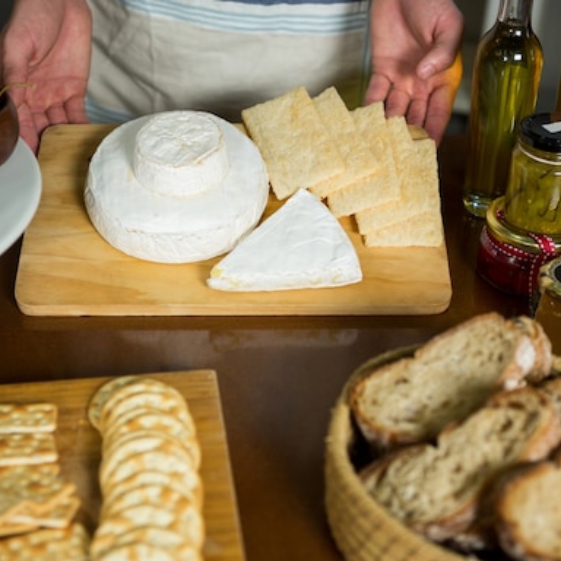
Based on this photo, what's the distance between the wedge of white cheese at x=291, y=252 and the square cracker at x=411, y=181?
132 mm

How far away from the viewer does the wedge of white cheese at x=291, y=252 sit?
1125 mm

